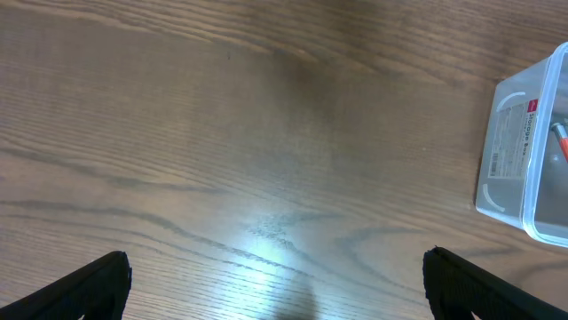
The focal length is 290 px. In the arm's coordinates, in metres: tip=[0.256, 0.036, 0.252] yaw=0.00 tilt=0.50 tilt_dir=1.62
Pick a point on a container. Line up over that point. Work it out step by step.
Container: at (521, 198)
Going straight down, the gripper lands at: (289, 196)
Gap right in the picture ~ 0.206 m
Gap up in the picture ~ 0.009 m
Picture right, in the arm's axes = (cos(yaw), sin(yaw)) = (cos(0.00), sin(0.00)) = (1.000, 0.000)
Picture up, in the arm's axes = (-sin(yaw), cos(yaw)) = (0.000, 1.000)
Move = gap right * picture right + gap up * picture up = 0.206 * (1.000, 0.000) + 0.009 * (0.000, 1.000) = (0.206, 0.009) m
Goal = tip + move = (0.256, 0.036) + (0.206, 0.009) = (0.462, 0.045) m
Distance to move = sqrt(0.206**2 + 0.009**2) = 0.206 m
Lined up before moving (within 0.02 m)? 0.206 >= 0.02, so no
